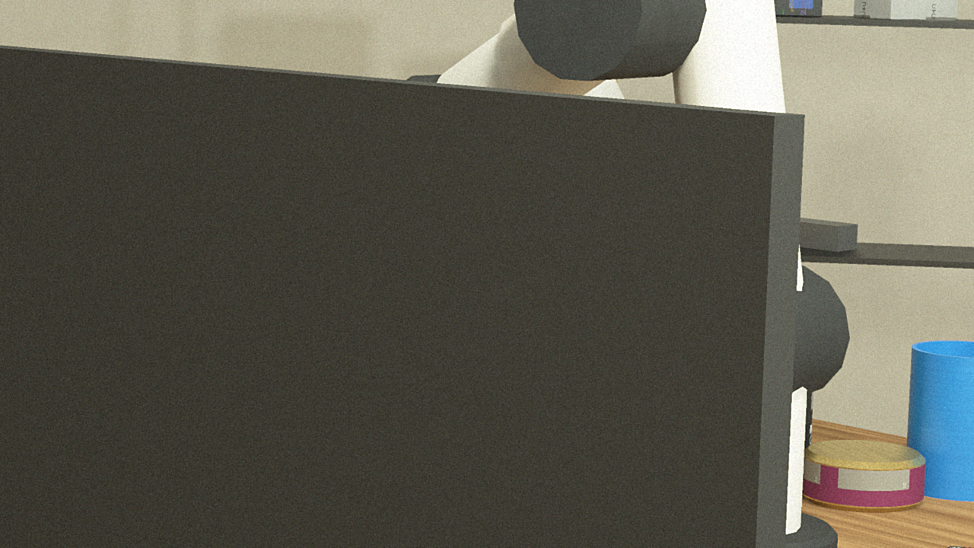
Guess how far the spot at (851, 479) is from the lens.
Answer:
1.66 meters
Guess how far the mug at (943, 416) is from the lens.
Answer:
1.70 meters
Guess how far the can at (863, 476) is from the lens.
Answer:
1.65 meters
